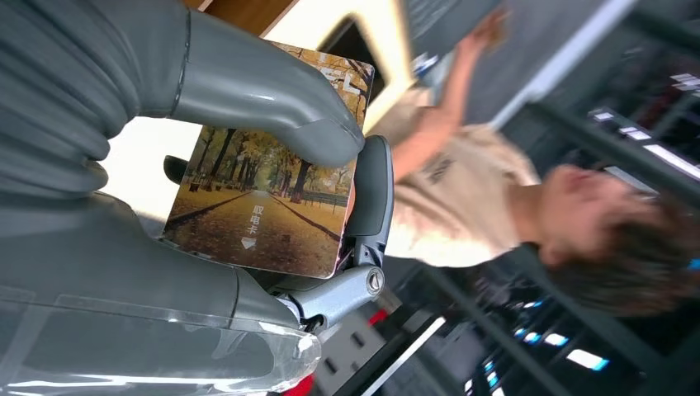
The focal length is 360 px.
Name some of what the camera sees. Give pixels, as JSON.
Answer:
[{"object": "card", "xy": [264, 198]}]

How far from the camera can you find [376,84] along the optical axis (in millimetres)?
546
